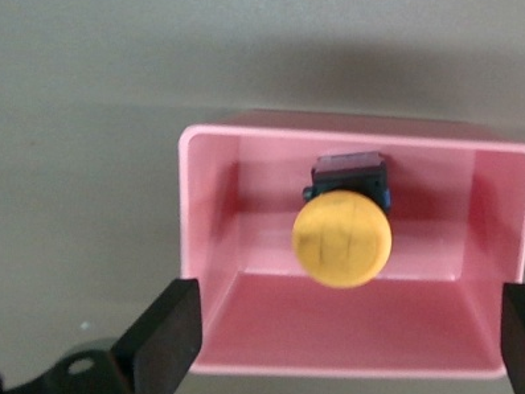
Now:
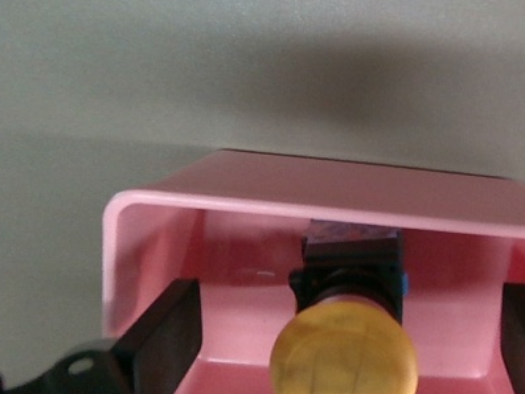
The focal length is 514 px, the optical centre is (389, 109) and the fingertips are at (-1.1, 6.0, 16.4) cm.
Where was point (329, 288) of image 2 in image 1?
[331, 190]
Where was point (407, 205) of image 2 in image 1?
[381, 133]
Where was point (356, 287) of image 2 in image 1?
[348, 188]
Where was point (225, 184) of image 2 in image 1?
[256, 121]
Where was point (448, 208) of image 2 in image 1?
[409, 134]
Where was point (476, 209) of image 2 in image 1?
[429, 134]
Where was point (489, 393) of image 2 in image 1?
[463, 291]
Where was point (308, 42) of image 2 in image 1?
[309, 25]
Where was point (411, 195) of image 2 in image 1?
[386, 129]
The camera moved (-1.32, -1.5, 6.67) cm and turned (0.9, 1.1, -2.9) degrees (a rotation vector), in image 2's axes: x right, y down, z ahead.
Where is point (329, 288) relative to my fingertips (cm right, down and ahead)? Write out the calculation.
Same point in image 1: (331, 190)
Lens distortion: small
Without the rotation = (331, 190) rotated by (-0.9, -1.1, 2.9) degrees = (317, 195)
Parallax in y = 195 − 288 = -93 px
Pixels from centre = 195 − 109 = 86 px
Depth = (focal length × move down − pixels from centre × move ahead) ÷ parallax = (514 × (-1.5) − 86 × 6.67) ÷ (-93) = (-771 − 573.62) ÷ (-93) = -1344.62 ÷ (-93) = 14.5 cm
Right of the camera = (x − centre x) × depth ÷ focal length = (329 − 389) × 14.5 ÷ 514 = -1.7 cm
Down from the camera = (y − centre y) × depth ÷ focal length = (288 − 109) × 14.5 ÷ 514 = 5.0 cm
From the fingertips = (right, down, depth) − fingertips = (-1.7, 5.0, 14.5) − (-1.1, 6.0, 16.4) = (-0.6, -1.0, -1.9) cm
Would closing now pinch that exact spot? maybe
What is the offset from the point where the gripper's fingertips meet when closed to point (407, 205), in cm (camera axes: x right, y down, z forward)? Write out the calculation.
Same point in image 1: (381, 133)
Lens distortion: small
Without the rotation = (381, 133) rotated by (-0.9, -1.1, 2.9) degrees = (370, 140)
Parallax in y = 140 − 205 = -65 px
Pixels from centre = 140 − 109 = 31 px
Depth = (focal length × move down − pixels from centre × move ahead) ÷ parallax = (514 × (-1.5) − 31 × 6.67) ÷ (-65) = (-771 − 206.77) ÷ (-65) = -977.77 ÷ (-65) = 15.0 cm
Right of the camera = (x − centre x) × depth ÷ focal length = (407 − 389) × 15.0 ÷ 514 = 0.5 cm
Down from the camera = (y − centre y) × depth ÷ focal length = (205 − 109) × 15.0 ÷ 514 = 2.8 cm
From the fingertips = (right, down, depth) − fingertips = (0.5, 2.8, 15.0) − (-1.1, 6.0, 16.4) = (1.6, -3.2, -1.4) cm
Would closing now pinch that exact spot? no
